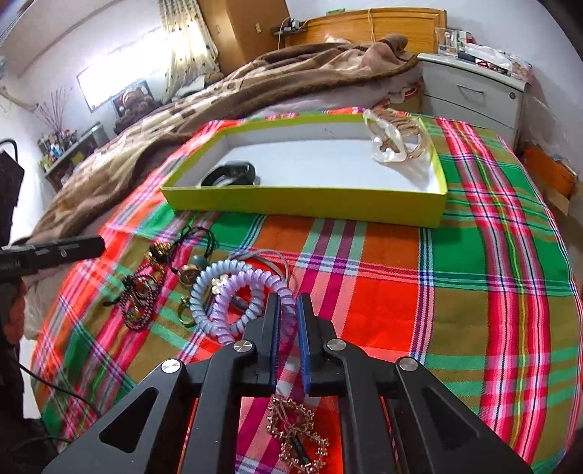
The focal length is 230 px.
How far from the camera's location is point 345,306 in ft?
0.435

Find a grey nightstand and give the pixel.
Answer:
[473,90]

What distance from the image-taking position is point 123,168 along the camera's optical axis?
60.7 centimetres

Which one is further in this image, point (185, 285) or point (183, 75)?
point (183, 75)

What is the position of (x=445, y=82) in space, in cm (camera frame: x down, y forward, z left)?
(-52.7, 52.3, -52.5)

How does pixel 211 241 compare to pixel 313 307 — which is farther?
pixel 211 241

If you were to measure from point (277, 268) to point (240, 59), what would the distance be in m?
2.123

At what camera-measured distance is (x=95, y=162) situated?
91.7 centimetres

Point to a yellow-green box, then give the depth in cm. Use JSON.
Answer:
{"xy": [307, 207], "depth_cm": 18.2}

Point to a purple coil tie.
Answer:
(250,291)

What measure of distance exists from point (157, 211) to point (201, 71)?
2.547m

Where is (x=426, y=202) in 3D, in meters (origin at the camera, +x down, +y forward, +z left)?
(-0.024, 0.140, -0.094)

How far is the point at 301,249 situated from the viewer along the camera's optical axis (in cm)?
16.9

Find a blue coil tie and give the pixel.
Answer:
[209, 291]

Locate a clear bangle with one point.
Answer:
(396, 143)

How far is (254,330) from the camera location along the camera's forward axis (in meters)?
0.089

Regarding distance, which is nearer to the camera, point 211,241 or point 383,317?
point 383,317

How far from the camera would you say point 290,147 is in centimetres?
27.7

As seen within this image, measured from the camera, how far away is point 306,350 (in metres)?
0.077

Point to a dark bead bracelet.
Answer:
(139, 302)

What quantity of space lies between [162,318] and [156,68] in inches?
106.05

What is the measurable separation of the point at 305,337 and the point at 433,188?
0.165m

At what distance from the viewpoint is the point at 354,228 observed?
0.563ft
